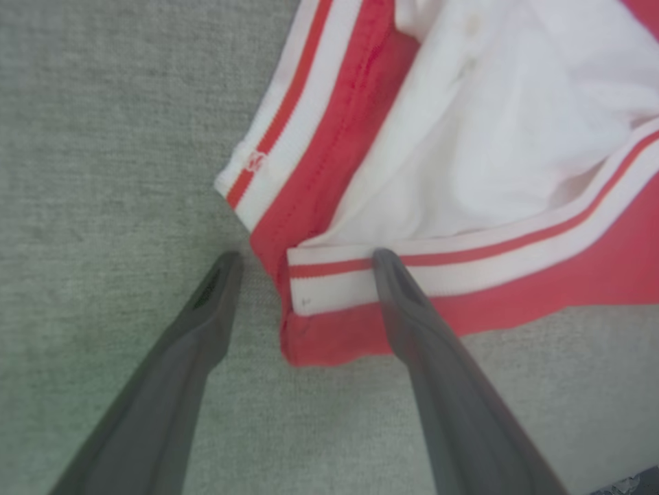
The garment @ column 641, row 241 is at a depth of 5.4 inches.
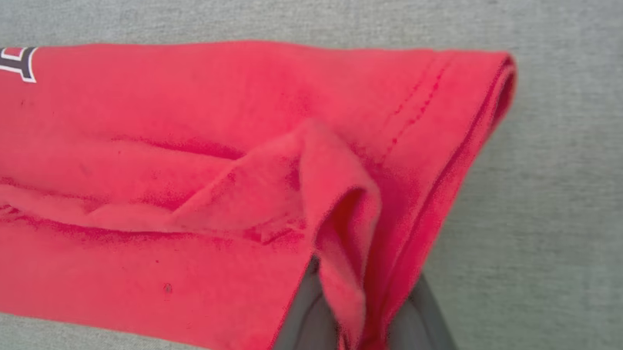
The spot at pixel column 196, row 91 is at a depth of 6.7 inches.
